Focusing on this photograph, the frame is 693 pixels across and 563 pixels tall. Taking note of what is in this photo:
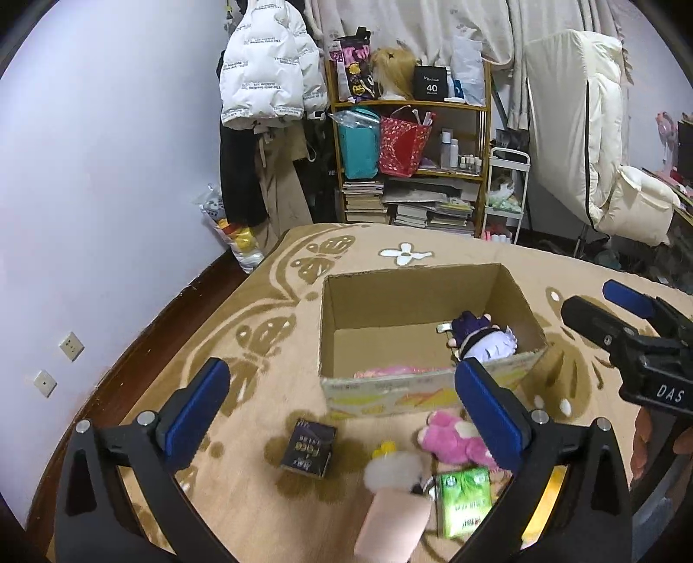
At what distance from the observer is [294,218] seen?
1243mm

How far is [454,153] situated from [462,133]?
16.4 cm

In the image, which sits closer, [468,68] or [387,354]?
[387,354]

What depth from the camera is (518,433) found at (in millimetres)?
55

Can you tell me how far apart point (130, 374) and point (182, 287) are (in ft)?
1.624

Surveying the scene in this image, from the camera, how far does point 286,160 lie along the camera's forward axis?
3.567ft

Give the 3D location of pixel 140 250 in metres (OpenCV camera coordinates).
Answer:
(-0.830, -0.132, 0.862)

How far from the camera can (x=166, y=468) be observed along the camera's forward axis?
0.046 meters

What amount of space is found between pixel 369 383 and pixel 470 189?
1.187 metres

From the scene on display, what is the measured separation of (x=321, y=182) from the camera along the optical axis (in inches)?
49.19

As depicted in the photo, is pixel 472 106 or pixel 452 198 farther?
pixel 452 198

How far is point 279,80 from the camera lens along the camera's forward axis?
2.300ft

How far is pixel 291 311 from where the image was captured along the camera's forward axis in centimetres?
45.5

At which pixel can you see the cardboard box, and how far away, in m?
(426, 392), 0.247 m

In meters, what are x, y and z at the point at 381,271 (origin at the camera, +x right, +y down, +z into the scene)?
(0.047, -0.013, 0.324)

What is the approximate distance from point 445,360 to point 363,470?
184 mm

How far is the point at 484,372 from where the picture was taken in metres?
0.089

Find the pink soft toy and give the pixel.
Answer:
(392,372)

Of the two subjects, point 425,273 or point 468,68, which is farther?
point 468,68
